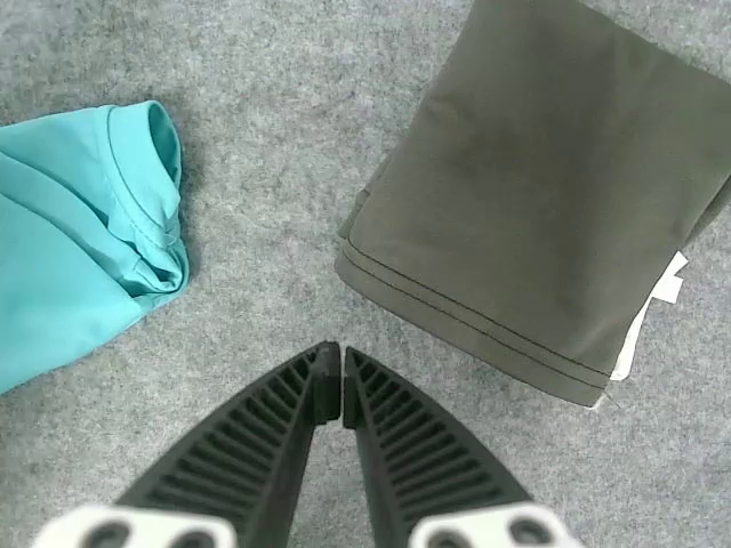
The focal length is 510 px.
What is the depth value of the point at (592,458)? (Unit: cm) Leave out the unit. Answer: 29.3
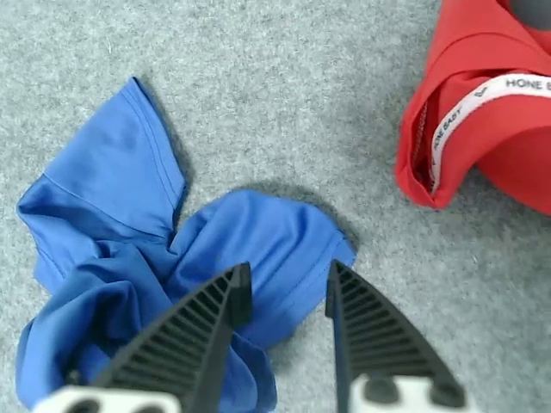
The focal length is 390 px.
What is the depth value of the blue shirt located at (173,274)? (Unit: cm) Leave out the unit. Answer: 25.0
